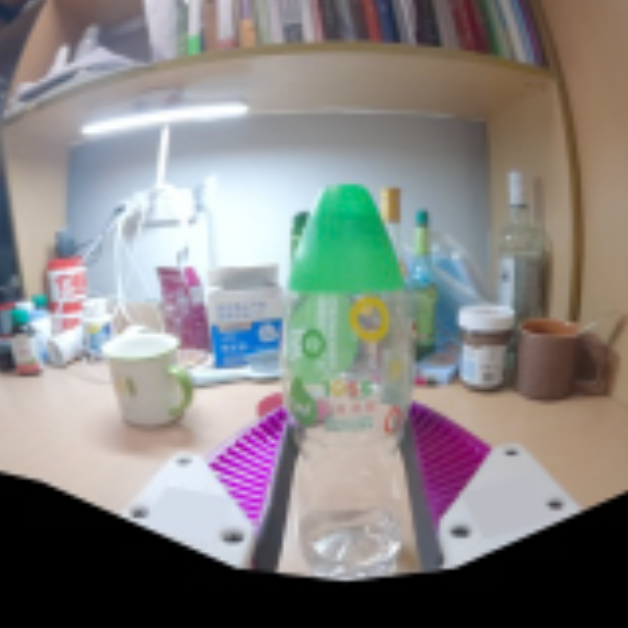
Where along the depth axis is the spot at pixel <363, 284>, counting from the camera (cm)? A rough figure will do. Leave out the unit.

11

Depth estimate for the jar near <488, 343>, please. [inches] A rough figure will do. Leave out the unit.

16

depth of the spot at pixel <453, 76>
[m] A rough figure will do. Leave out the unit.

0.39

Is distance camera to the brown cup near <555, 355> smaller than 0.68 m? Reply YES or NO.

YES

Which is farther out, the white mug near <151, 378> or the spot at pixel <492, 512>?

white mug near <151, 378>

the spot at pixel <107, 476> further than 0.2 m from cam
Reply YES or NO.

YES

